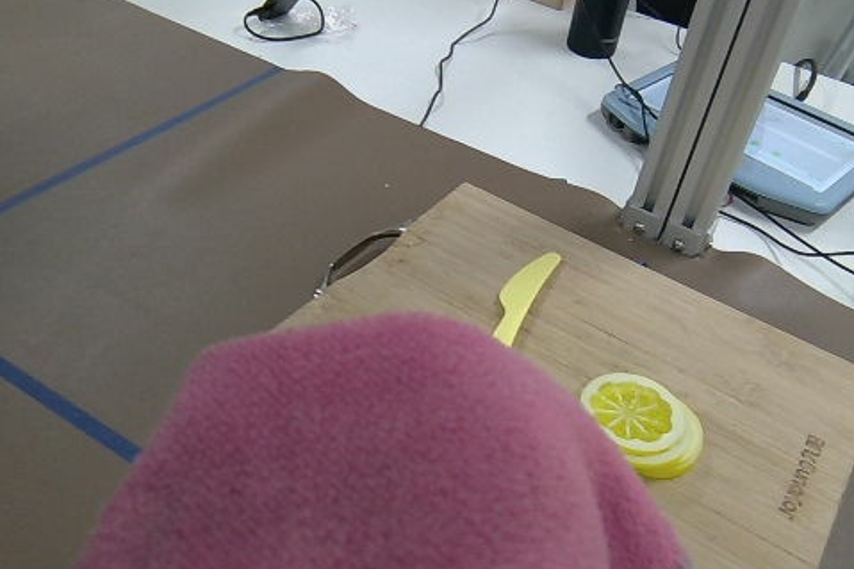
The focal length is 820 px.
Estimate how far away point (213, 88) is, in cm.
74.0
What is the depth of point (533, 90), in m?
1.05
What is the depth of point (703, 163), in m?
0.59
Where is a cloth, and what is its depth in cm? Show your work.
Pixel: (375, 537)
Edge pixels: (97, 530), (671, 530)
Size in pixels = 671 - 97 = 574 px
Physical size ≈ 9.5 cm
Distance = focal length * physical size / size in pixels = 820 * 9.5 / 574 = 13.6 cm
